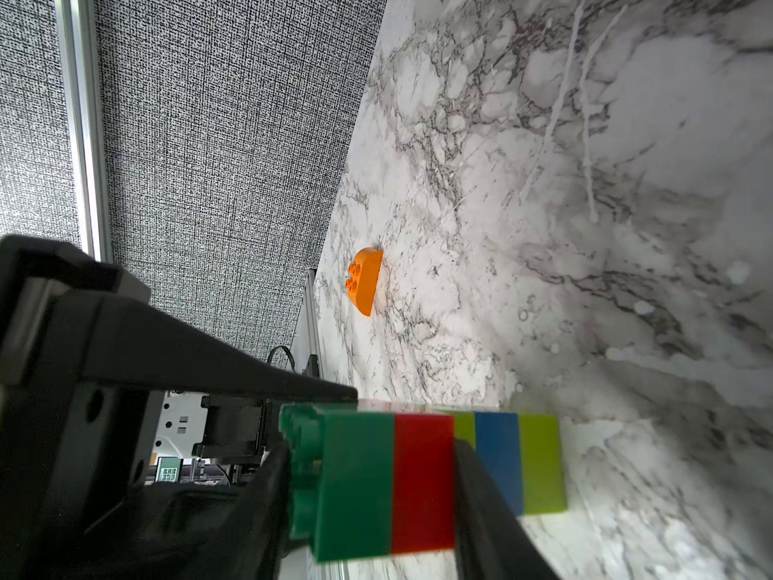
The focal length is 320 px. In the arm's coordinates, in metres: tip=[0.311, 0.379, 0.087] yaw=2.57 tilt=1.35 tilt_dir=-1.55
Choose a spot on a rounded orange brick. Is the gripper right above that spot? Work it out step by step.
Rounded orange brick: at (364, 282)
Where the gripper would land: (509, 467)
Error right in the image ≈ -0.162 m
Error up in the image ≈ 0.145 m
Image right, in the arm's axes = (cos(yaw), sin(yaw)) = (cos(2.57), sin(2.57)) = (-0.841, 0.541)
Image up, in the arm's axes = (-sin(yaw), cos(yaw)) = (-0.541, -0.841)
Move = error right × image right + error up × image up = -0.162 × (-0.841, 0.541) + 0.145 × (-0.541, -0.841) = (0.058, -0.210) m
Target = tip + move = (0.311, 0.379) + (0.058, -0.210) = (0.369, 0.169) m
Distance to move = √(0.058² + (-0.210)²) = 0.218 m
Lined up (within 0.02 m)? 0.218 ≥ 0.02, so no
